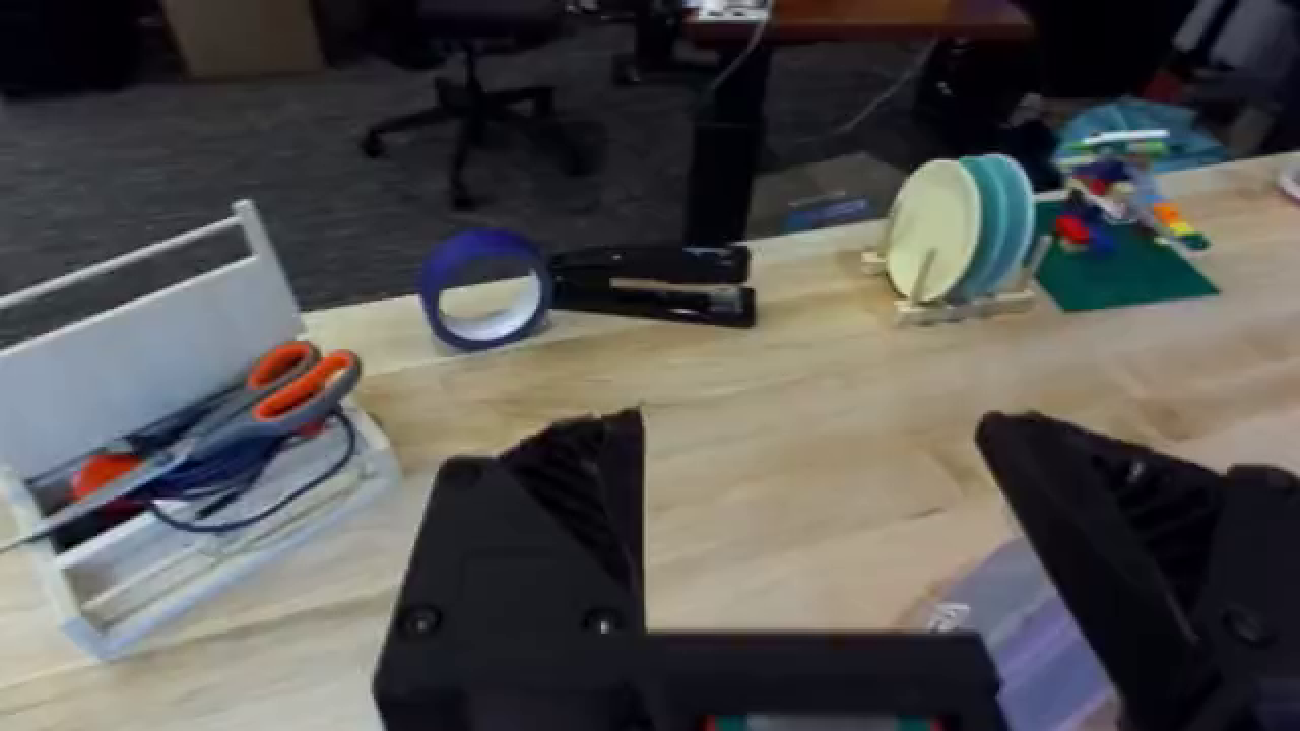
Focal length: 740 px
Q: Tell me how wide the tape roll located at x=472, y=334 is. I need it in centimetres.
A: That'd be about 9.4 centimetres.
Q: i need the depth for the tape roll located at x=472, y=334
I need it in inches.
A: 22.7 inches or so.
